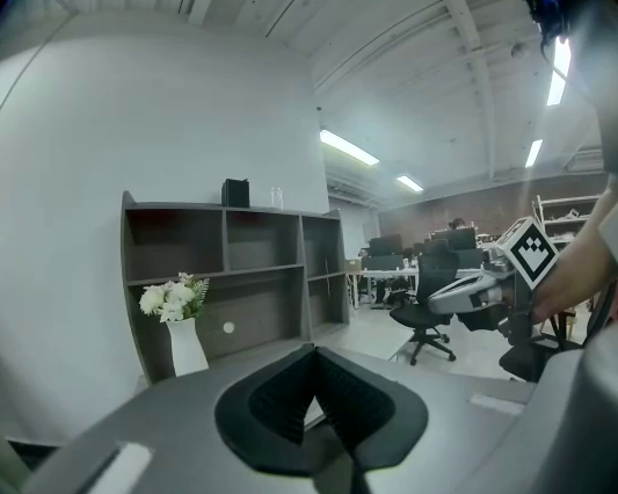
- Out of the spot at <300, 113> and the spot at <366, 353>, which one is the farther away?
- The spot at <300, 113>.
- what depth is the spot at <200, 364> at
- 37 cm.
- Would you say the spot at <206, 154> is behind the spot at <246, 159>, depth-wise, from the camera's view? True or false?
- False.
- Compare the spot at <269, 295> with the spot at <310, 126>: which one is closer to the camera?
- The spot at <269, 295>.
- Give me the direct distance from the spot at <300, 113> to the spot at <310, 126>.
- 12 cm.
